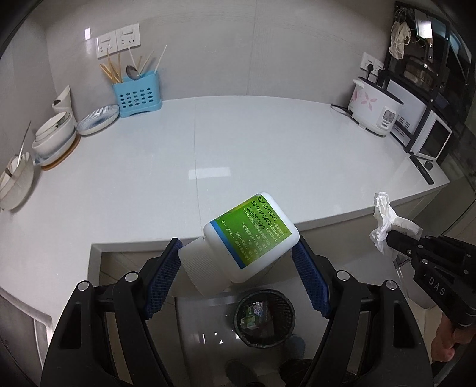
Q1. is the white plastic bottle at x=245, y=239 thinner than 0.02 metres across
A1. Nope.

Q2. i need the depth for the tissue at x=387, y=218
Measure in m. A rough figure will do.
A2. 0.14 metres.

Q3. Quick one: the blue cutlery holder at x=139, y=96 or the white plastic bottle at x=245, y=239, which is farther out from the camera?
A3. The blue cutlery holder.

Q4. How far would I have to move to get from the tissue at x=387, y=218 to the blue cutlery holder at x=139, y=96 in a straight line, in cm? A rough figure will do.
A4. 68 centimetres.

